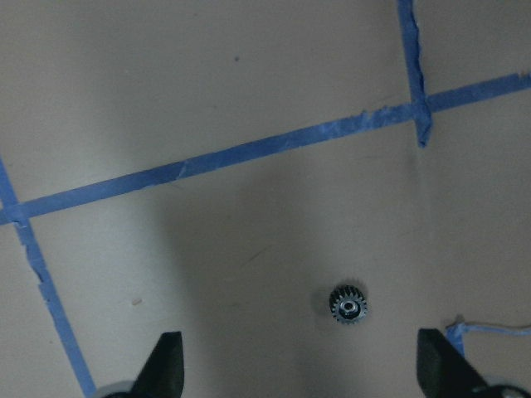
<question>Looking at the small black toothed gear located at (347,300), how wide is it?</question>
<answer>Approximately 0.9 inches.</answer>
